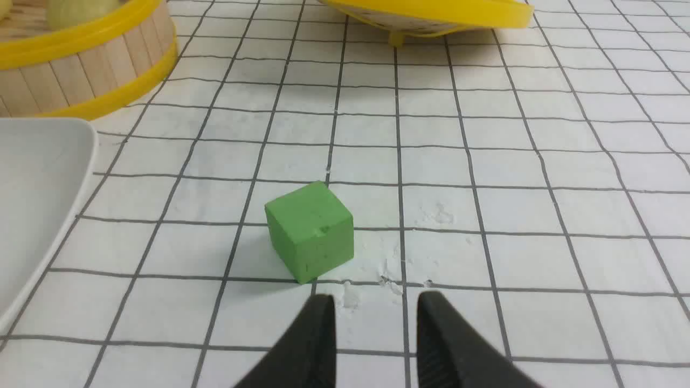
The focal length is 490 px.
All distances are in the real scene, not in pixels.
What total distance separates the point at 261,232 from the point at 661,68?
388 millimetres

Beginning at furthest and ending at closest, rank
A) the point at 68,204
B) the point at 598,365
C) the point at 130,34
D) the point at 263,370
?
the point at 130,34, the point at 68,204, the point at 598,365, the point at 263,370

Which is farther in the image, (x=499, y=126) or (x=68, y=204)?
(x=499, y=126)

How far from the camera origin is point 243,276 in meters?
0.267

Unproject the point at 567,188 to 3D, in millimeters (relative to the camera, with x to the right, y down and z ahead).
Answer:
(139, -9, 321)

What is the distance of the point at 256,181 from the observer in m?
0.324

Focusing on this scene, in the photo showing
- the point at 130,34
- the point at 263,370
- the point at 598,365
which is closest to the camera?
the point at 263,370

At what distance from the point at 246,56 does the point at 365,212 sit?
0.224m

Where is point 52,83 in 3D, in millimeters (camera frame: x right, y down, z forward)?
(-209, -83, 338)

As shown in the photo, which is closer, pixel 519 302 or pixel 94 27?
pixel 519 302

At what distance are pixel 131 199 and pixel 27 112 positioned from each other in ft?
0.369

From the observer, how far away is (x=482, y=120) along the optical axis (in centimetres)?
37.5

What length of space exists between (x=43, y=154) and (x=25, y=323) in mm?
124

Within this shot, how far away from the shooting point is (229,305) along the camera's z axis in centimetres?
25.3

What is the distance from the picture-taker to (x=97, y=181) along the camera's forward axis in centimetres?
32.0

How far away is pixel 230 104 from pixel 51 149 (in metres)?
0.128

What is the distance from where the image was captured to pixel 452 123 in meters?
0.374

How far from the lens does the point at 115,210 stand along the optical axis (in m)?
0.301

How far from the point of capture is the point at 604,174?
13.07 inches

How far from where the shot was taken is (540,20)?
506 mm

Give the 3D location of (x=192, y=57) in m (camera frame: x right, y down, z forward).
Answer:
(-0.146, -0.131, 0.441)

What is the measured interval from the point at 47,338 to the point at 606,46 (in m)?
0.500

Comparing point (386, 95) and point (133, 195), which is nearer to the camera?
point (133, 195)
